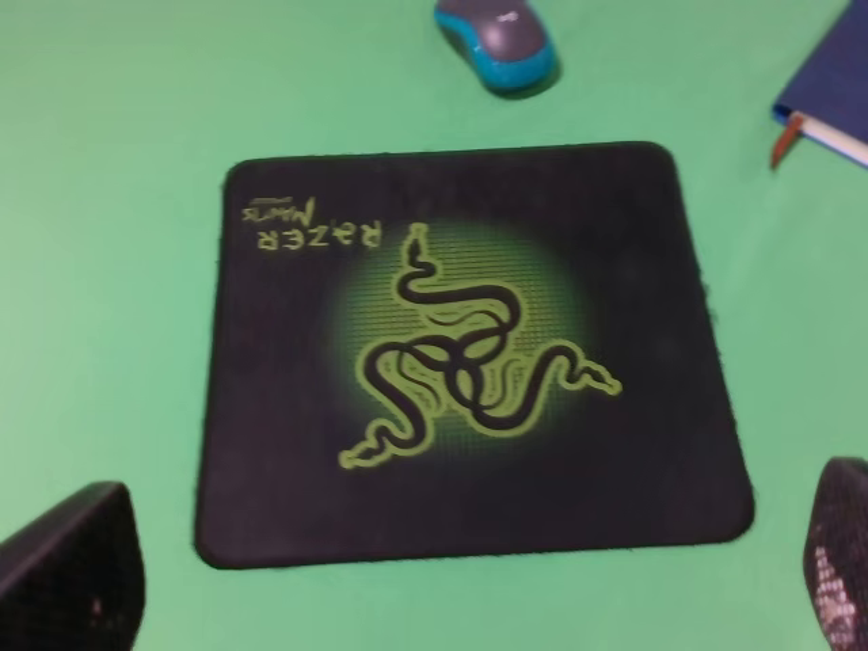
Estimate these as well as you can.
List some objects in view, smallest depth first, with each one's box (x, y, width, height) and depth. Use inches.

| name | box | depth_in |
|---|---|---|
| black mouse pad | [197, 144, 556, 424] | 17.0 |
| dark blue notebook | [773, 0, 95, 164] | 19.2 |
| blue computer mouse | [435, 0, 121, 92] | 19.4 |

